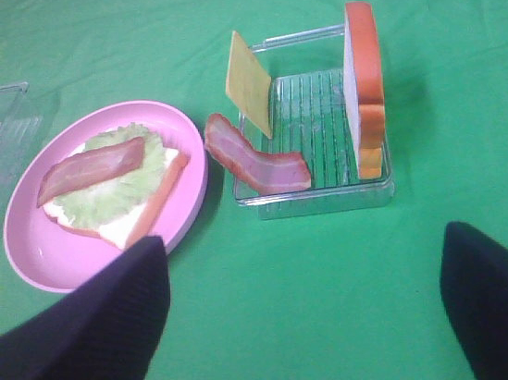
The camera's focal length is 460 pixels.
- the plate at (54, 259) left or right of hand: left
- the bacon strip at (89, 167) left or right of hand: left
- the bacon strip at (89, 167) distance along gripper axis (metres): 0.340
